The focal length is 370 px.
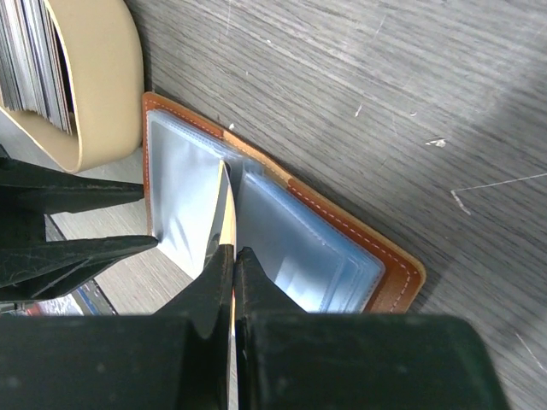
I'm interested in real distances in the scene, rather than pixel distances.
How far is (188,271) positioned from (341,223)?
0.374ft

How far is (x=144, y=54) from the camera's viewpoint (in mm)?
190

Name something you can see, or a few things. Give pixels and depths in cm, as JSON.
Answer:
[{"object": "tray", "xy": [105, 77], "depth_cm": 17.2}, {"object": "holder", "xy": [387, 256], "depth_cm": 12.7}]

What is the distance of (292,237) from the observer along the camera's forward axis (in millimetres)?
146

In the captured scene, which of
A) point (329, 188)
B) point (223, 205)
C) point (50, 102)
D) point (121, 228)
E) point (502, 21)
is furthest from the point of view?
point (121, 228)

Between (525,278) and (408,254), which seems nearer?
(525,278)

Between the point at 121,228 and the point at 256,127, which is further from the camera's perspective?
the point at 121,228

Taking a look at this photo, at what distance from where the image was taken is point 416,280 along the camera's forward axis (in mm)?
123

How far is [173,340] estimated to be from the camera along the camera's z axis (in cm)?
3.4

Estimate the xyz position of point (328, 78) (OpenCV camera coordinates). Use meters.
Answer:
(0.018, -0.042, 0.124)

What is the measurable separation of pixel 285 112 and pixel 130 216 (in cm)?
18.2

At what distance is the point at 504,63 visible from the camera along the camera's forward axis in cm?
9.2

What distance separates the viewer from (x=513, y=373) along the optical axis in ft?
0.378

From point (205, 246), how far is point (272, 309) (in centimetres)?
11.4

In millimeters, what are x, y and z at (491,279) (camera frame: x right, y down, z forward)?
(62, 21, 110)

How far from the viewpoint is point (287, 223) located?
0.146 metres

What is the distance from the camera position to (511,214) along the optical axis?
101 mm
